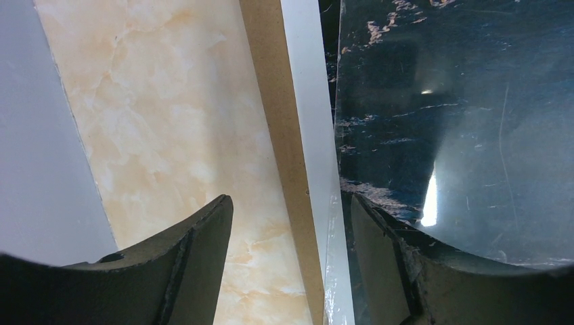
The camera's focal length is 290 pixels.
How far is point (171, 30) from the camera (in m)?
0.155
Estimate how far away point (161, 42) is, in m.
0.158
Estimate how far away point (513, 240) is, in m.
0.138
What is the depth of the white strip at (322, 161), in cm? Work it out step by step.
Physical size ≈ 1.7 cm
Opposite edges: (304, 164), (336, 160)
Apparent size = √((336 − 304)² + (164 − 160)²) = 32 px
Depth = focal length × physical size ÷ apparent size = 290 × 1.7 ÷ 32 = 15.4 cm
